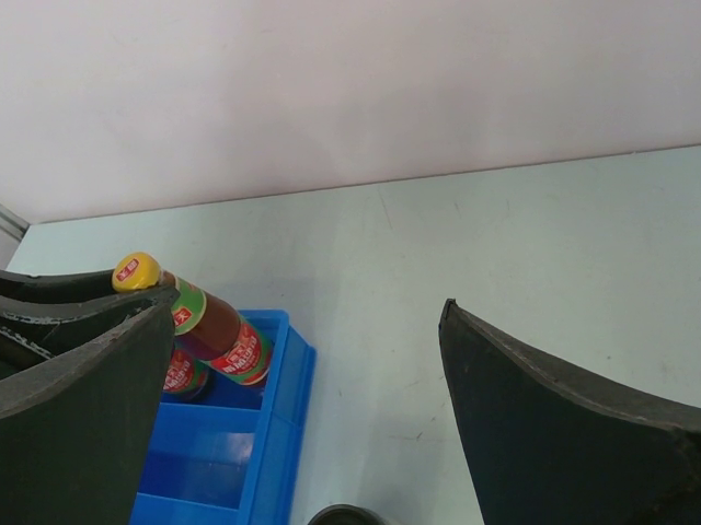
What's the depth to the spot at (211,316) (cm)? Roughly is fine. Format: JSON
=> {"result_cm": 37}
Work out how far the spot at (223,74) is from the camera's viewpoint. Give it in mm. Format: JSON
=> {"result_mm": 501}
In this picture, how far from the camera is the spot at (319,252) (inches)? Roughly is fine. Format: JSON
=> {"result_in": 23}
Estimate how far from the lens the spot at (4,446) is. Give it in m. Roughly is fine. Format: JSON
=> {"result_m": 0.06}
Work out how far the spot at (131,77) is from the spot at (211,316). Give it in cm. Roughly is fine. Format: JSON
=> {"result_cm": 33}
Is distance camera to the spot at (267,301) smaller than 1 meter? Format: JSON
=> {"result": true}
